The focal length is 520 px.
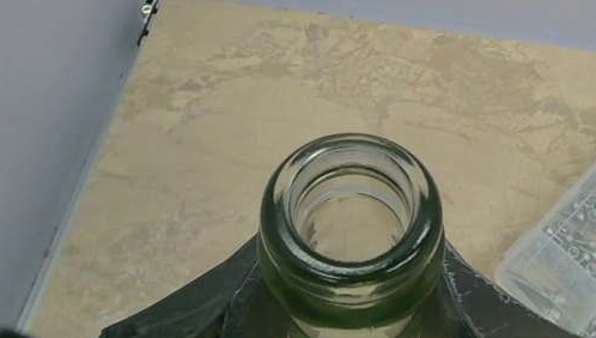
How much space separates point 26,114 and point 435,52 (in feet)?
1.132

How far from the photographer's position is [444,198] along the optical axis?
417 millimetres

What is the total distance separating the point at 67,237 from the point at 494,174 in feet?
1.113

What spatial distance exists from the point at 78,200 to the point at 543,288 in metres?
0.352

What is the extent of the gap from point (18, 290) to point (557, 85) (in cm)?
47.9

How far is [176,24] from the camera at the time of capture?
0.511 meters

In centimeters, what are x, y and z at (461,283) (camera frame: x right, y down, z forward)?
(3.0, 2.1, 9.3)

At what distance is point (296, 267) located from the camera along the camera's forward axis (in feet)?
0.317

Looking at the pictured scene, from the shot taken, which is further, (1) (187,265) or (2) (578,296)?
(1) (187,265)

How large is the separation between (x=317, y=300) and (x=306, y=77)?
0.398 metres

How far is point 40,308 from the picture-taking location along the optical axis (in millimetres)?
389

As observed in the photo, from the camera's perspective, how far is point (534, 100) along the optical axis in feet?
1.518

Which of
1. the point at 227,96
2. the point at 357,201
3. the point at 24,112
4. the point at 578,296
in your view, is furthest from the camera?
the point at 227,96

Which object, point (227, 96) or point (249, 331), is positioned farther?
point (227, 96)

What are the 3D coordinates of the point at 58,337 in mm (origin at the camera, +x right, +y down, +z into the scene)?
(-157, 111, 378)

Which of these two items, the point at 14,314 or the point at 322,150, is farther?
the point at 14,314

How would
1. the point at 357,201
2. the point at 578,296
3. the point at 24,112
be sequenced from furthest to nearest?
the point at 24,112 → the point at 578,296 → the point at 357,201

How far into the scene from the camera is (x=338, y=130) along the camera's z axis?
0.451 m

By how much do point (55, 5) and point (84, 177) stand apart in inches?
5.19

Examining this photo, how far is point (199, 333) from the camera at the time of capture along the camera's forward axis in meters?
0.075

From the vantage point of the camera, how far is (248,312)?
0.093m

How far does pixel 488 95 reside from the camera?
0.467 m

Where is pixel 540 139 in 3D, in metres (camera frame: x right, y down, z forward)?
(0.221, -0.026, 0.442)
